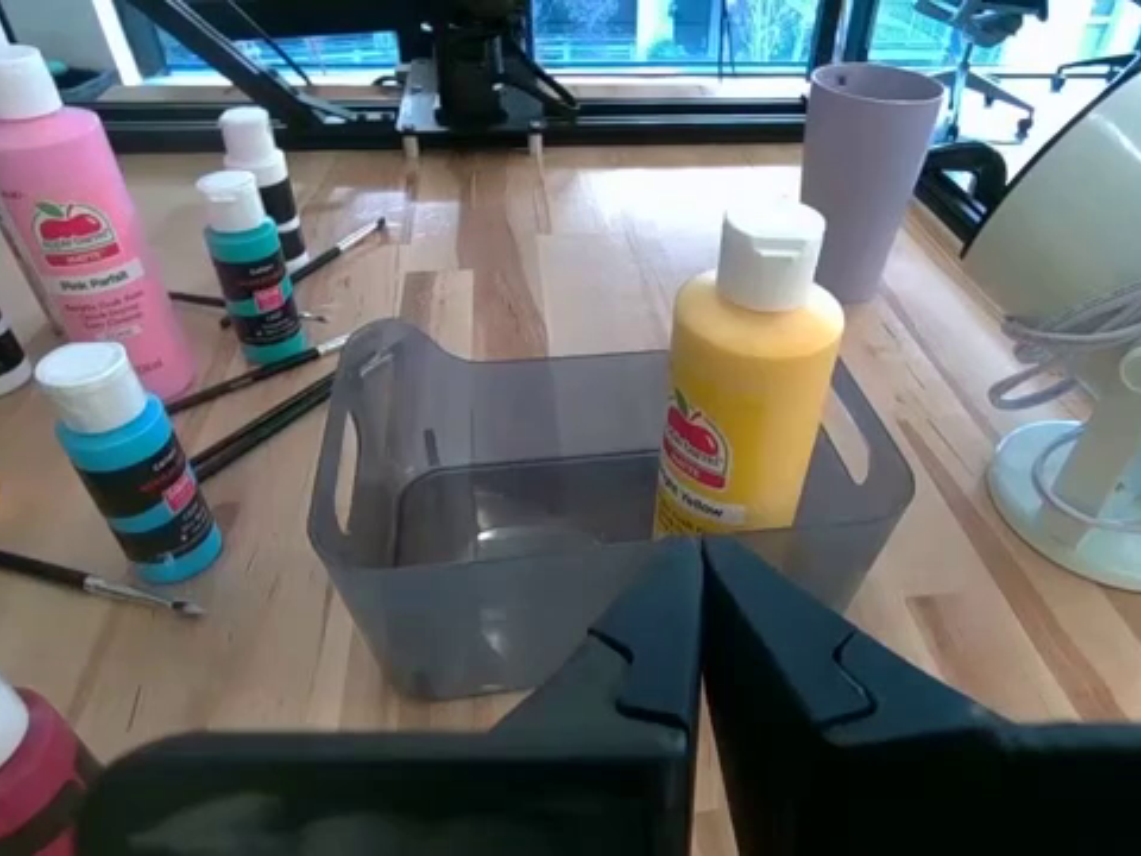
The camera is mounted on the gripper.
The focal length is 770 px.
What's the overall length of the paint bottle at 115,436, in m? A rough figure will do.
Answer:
0.10 m
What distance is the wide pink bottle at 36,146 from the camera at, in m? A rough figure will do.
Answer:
0.31 m
